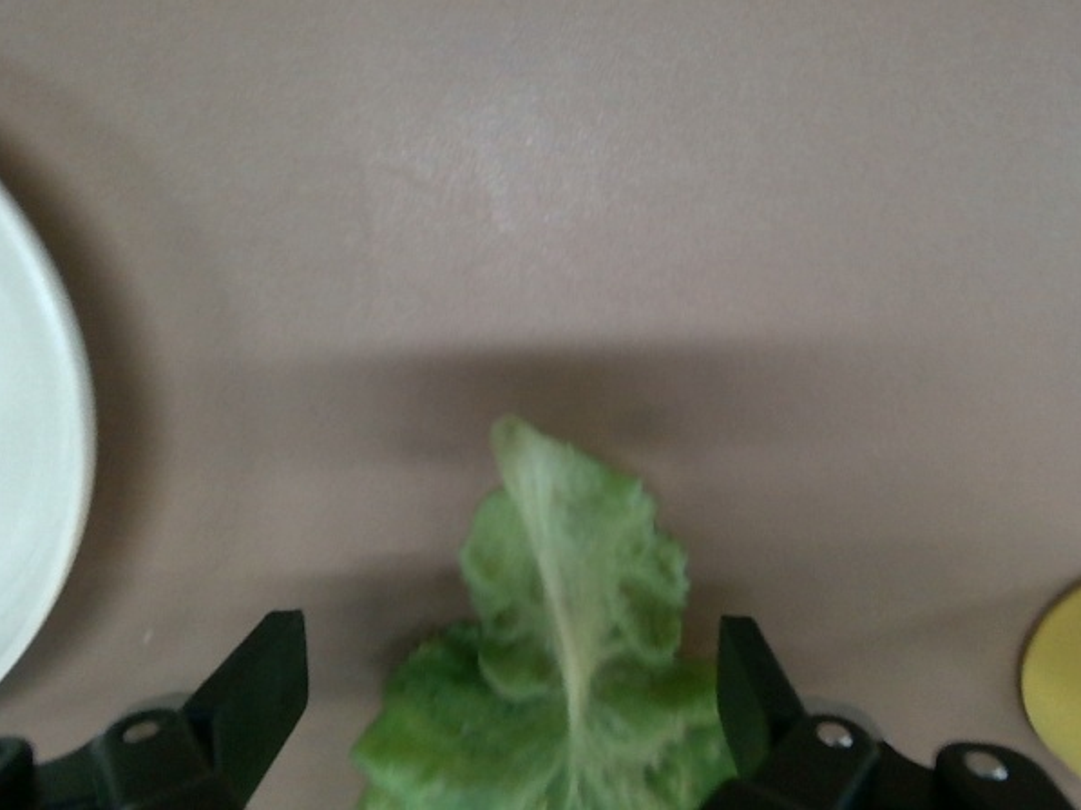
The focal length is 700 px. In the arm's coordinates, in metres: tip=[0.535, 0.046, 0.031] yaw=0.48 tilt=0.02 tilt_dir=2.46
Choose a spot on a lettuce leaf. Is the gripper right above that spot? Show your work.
Lettuce leaf: at (558, 702)
Going straight down, the gripper lands at: (525, 587)
Gap right in the picture ≈ 0.008 m
Gap up in the picture ≈ -0.031 m
Picture right, in the arm's axes = (cos(yaw), sin(yaw)) = (cos(0.48), sin(0.48)) = (0.887, 0.462)
Picture up, in the arm's axes = (-sin(yaw), cos(yaw)) = (-0.462, 0.887)
Move = gap right × picture right + gap up × picture up = 0.008 × (0.887, 0.462) + (-0.031) × (-0.462, 0.887) = (0.021, -0.024) m
New position = tip + move = (0.535, 0.046) + (0.021, -0.024) = (0.556, 0.022) m
Length of the move = √(0.021² + (-0.024)²) = 0.032 m
Lined up (within 0.02 m)? 0.032 ≥ 0.02, so no
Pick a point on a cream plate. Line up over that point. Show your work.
Cream plate: at (37, 376)
Going straight down, the gripper lands at: (525, 587)
Gap right in the picture ≈ -0.126 m
Gap up in the picture ≈ 0.059 m
Picture right, in the arm's axes = (cos(yaw), sin(yaw)) = (cos(0.48), sin(0.48)) = (0.887, 0.462)
Picture up, in the arm's axes = (-sin(yaw), cos(yaw)) = (-0.462, 0.887)
Move = gap right × picture right + gap up × picture up = -0.126 × (0.887, 0.462) + 0.059 × (-0.462, 0.887) = (-0.139, -0.006) m
New position = tip + move = (0.535, 0.046) + (-0.139, -0.006) = (0.396, 0.040) m
Length of the move = √((-0.139)² + (-0.006)²) = 0.139 m
Lined up already (within 0.02 m)? 0.139 ≥ 0.02, so no
